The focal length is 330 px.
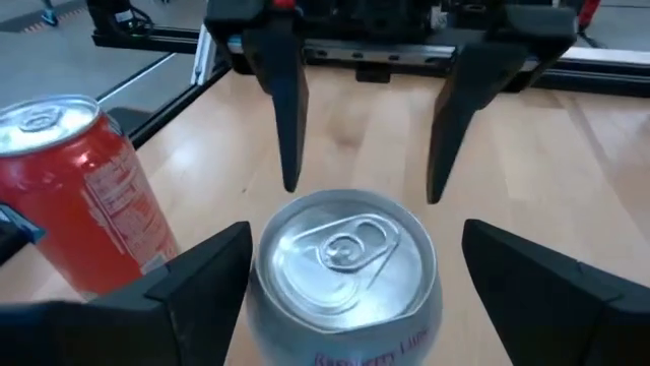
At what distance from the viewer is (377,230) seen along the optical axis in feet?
0.345

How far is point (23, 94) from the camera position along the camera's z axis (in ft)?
7.390

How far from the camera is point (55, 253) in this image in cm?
17.0

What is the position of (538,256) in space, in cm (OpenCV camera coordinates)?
(5.1, 1.7, 7.6)

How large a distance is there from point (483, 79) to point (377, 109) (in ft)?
0.837

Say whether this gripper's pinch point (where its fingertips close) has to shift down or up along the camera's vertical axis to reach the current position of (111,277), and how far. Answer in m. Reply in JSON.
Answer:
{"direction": "down", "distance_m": 0.036}

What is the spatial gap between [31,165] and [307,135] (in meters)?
0.253

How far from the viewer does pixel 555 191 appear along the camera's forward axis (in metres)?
0.293

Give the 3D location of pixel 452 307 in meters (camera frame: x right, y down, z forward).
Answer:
(0.084, 0.081, 0.211)

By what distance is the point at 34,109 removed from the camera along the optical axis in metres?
0.163

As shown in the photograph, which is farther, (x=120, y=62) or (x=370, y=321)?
(x=120, y=62)

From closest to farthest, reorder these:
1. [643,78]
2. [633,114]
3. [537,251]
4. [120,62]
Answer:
[537,251]
[633,114]
[643,78]
[120,62]

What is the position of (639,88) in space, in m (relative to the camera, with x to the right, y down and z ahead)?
(0.415, -0.123, 0.425)

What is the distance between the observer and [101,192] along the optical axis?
0.160 m

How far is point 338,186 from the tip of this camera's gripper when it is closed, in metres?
0.191

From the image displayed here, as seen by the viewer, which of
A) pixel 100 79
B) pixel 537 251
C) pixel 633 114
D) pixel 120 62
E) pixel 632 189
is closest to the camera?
pixel 537 251

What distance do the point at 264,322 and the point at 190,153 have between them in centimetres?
28.3

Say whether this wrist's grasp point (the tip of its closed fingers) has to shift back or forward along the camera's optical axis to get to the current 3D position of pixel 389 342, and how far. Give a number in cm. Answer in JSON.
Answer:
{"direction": "back", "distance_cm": 2.6}

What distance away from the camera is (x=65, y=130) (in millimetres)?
148

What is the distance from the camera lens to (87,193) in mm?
155

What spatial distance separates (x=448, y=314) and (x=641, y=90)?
45.0 centimetres

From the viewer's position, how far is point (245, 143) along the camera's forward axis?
352mm

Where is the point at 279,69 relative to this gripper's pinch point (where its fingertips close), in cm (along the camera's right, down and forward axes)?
(-3.2, -7.5, 5.3)

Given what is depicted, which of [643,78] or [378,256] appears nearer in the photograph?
[378,256]

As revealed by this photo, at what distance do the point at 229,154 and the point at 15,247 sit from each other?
7.19 inches

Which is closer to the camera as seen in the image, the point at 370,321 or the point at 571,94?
the point at 370,321

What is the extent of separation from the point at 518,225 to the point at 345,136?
0.610 ft
